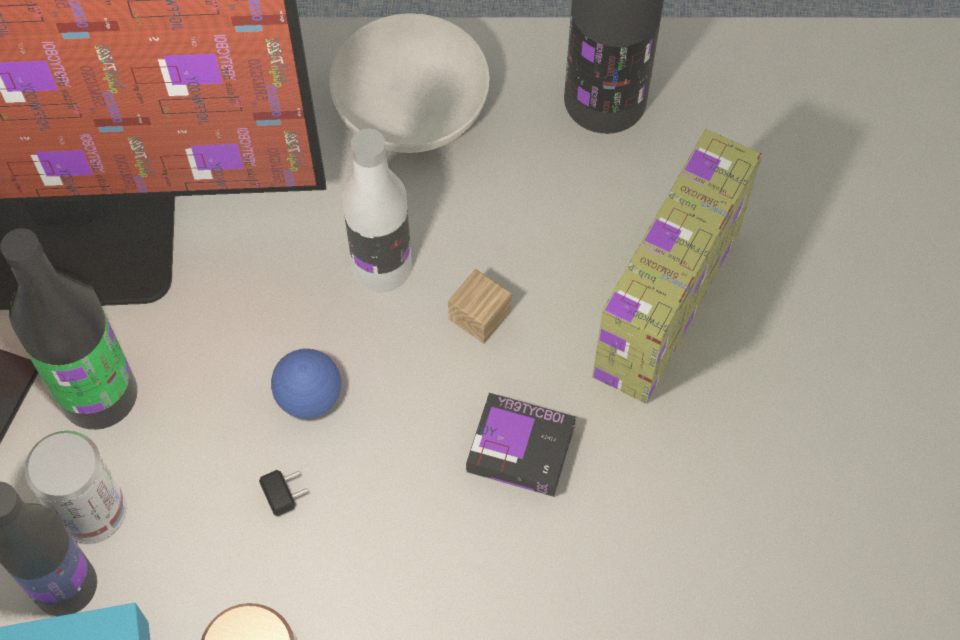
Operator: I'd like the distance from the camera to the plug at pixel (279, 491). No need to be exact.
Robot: about 1.5m
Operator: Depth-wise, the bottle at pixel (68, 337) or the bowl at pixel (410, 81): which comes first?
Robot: the bottle
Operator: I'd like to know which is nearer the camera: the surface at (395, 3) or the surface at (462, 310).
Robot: the surface at (462, 310)
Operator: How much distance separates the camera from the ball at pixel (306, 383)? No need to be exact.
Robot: about 1.5m
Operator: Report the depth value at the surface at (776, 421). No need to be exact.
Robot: about 1.6m
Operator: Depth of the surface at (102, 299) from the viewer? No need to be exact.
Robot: about 1.6m
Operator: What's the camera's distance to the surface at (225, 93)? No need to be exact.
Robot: about 1.4m
